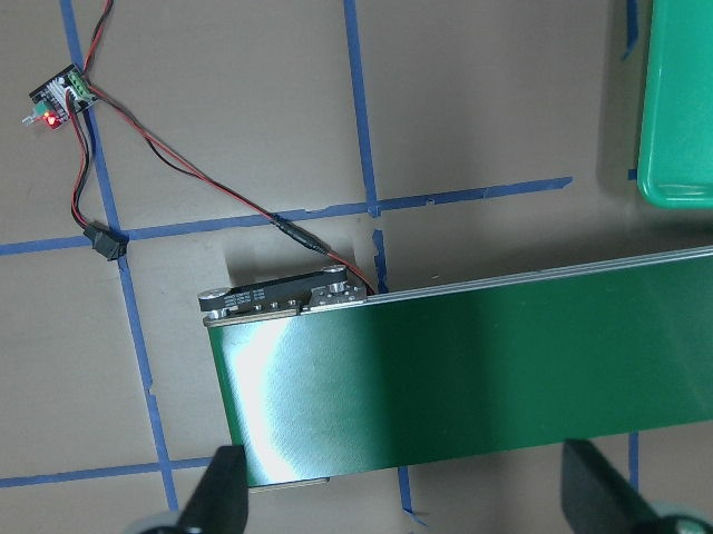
Prompt: Lateral offset direction of the circuit board @ (50, 110) relative to the TCP: left or right?
[A] left
[B] right
Response: A

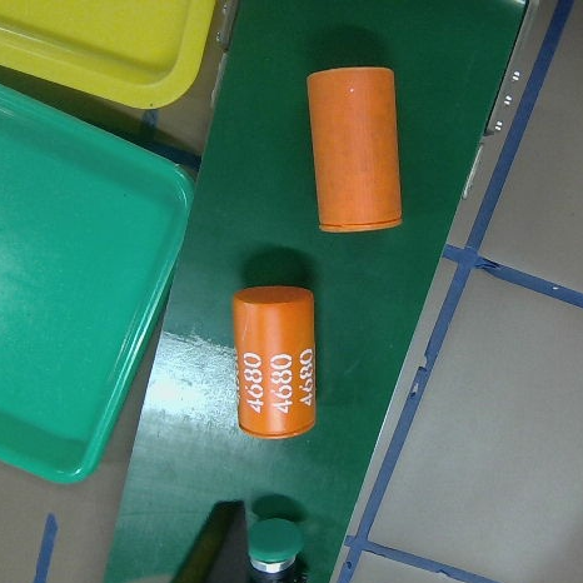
Prompt: Lateral offset direction of the green button @ (275, 538) relative to the TCP: left or right?
[A] right
[B] left
Response: B

